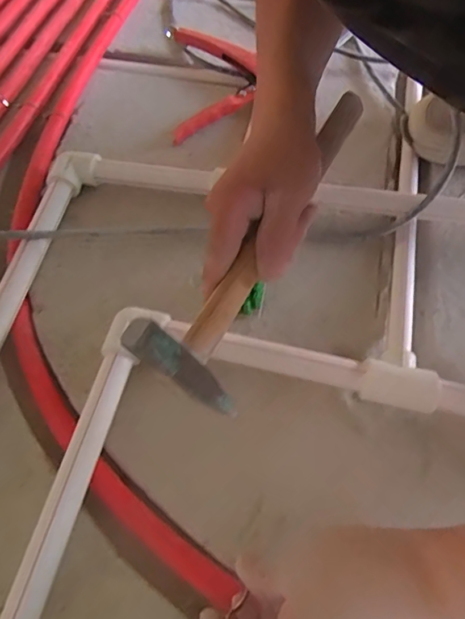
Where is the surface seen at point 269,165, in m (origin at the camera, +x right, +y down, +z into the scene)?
(0.026, -0.099, 0.309)

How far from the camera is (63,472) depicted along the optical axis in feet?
1.17

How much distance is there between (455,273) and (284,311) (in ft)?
0.61

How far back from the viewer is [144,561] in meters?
0.35

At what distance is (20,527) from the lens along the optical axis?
0.37 metres

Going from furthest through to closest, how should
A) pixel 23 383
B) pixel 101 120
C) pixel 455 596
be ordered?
1. pixel 101 120
2. pixel 23 383
3. pixel 455 596

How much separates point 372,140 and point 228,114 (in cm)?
18.5

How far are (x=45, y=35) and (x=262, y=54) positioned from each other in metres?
0.45

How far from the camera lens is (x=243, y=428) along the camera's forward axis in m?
0.39

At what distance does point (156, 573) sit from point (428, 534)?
0.20 meters

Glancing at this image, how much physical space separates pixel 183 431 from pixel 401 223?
29.6cm

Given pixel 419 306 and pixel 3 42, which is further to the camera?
pixel 3 42

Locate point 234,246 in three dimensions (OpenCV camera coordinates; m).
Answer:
(0.002, -0.045, 0.323)

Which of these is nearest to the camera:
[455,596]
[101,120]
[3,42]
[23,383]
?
[455,596]

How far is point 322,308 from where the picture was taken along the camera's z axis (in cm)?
44.6

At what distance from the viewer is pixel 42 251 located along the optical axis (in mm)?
460

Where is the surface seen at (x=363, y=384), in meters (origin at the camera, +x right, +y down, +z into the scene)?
(0.110, 0.063, 0.383)

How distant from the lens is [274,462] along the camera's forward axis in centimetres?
38.0

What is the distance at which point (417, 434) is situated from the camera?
1.306 feet

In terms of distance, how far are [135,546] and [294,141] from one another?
0.32 metres

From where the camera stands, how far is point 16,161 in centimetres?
56.2

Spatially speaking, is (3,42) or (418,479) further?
(3,42)

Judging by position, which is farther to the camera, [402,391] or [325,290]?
[325,290]
